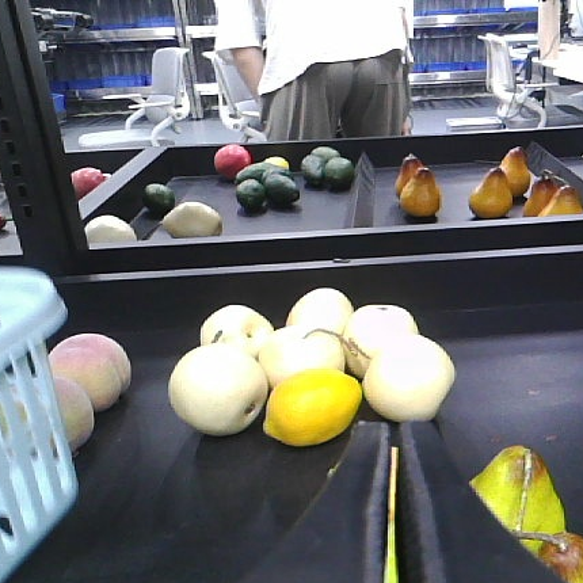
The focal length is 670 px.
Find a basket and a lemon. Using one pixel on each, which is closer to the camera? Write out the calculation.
Basket: at (16, 473), depth ≈ 45.5 cm
Lemon: at (315, 403), depth ≈ 57.8 cm
Depths: 45.5 < 57.8
Closer to the camera: basket
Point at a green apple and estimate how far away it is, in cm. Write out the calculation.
Position in the image: (218, 385)
Edges: (184, 354), (251, 421)
Span in the image = √((251 − 184)² + (421 − 354)²) = 95 px
Real span ≈ 8.6 cm
Depth = focal length × real span / span in the image = 670 × 8.6 / 95 = 60.7 cm
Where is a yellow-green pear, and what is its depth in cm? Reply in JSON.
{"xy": [517, 487], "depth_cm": 42.7}
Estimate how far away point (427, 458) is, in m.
0.101
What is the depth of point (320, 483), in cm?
55.5
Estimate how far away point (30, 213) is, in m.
0.806
